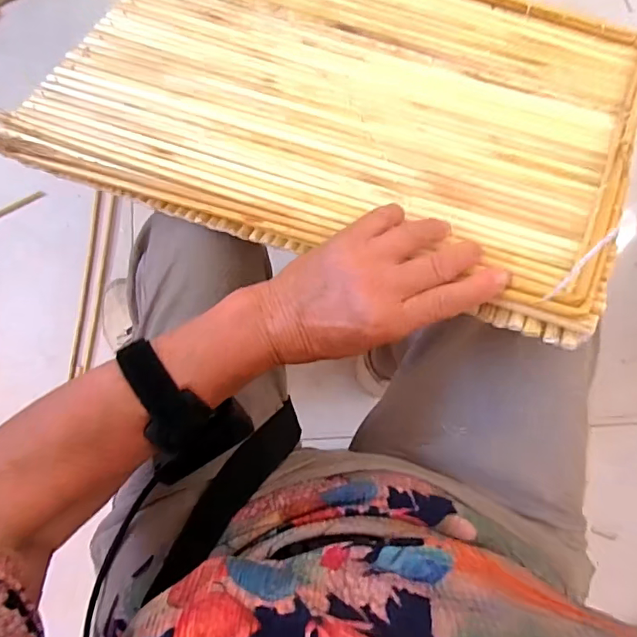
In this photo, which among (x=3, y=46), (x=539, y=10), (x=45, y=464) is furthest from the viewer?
(x=3, y=46)

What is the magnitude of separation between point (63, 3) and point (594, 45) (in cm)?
76.7

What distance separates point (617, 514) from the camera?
811mm

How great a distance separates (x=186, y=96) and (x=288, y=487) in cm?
32.1

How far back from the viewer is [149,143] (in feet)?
1.245

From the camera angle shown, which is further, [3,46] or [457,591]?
[3,46]

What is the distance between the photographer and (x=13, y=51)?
737mm

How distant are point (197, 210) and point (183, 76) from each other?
147 mm

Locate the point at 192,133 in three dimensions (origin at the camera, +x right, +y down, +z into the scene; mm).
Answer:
(-102, -148, 388)

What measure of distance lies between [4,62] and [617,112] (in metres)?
0.833

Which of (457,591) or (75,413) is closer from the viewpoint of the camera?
(457,591)

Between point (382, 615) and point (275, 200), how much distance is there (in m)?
0.255

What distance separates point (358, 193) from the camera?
0.363m

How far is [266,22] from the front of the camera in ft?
1.471

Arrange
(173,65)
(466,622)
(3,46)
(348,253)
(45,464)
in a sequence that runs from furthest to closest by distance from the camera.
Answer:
(3,46) > (173,65) > (348,253) > (45,464) > (466,622)

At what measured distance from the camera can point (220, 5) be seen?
1.491 ft

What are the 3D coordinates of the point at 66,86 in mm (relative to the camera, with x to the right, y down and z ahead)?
(-217, -200, 405)

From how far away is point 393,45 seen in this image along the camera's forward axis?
45.0 cm

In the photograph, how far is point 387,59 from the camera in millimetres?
439

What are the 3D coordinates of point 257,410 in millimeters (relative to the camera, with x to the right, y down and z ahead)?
(-52, 74, 409)

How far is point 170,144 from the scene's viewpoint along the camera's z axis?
0.382 metres

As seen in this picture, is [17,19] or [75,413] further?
[17,19]

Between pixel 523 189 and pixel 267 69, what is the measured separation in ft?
0.758
